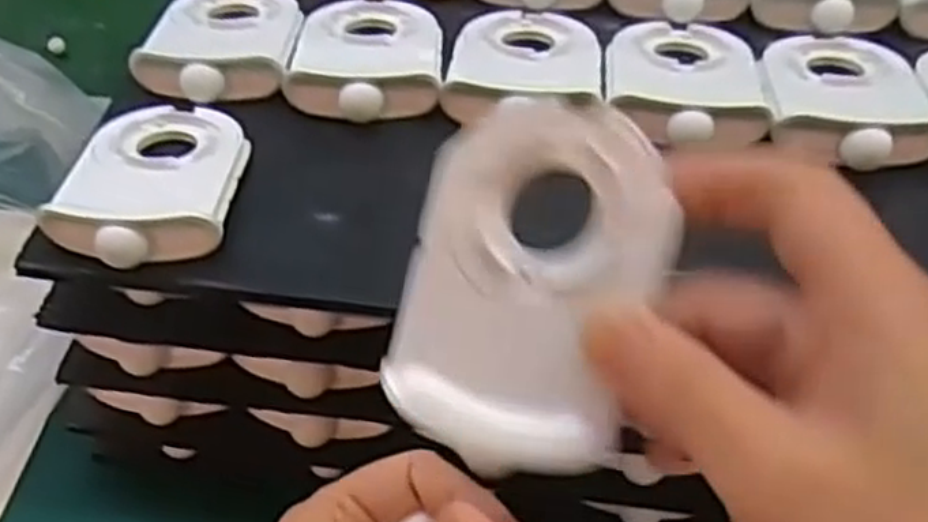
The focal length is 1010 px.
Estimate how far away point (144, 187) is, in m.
0.341
